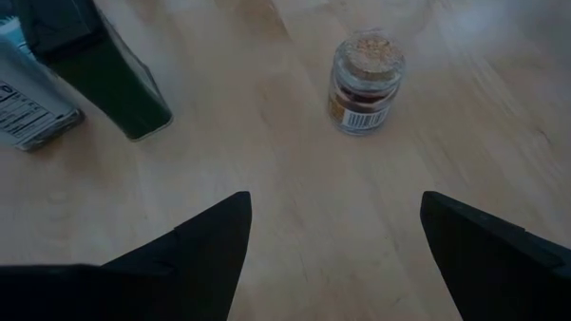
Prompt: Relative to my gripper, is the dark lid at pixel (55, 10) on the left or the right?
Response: left

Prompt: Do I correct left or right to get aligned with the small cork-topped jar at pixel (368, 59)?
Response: right

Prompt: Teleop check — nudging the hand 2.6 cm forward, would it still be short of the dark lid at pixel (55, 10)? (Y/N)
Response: Y.

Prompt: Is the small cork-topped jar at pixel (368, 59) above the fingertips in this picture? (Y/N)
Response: Y.

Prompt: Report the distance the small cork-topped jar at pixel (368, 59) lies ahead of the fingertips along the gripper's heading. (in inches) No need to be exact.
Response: 3

